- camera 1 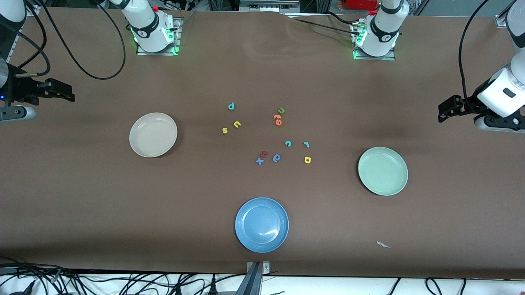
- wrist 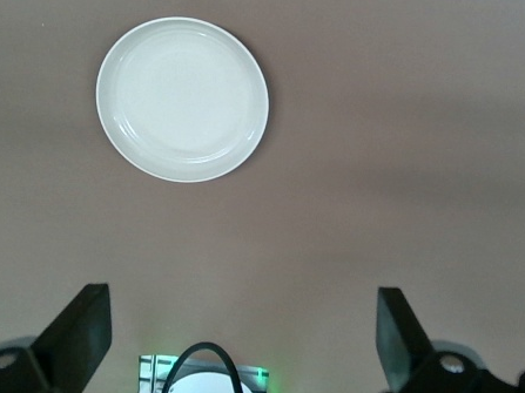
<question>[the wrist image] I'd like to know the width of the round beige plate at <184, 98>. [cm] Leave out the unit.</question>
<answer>20.1</answer>
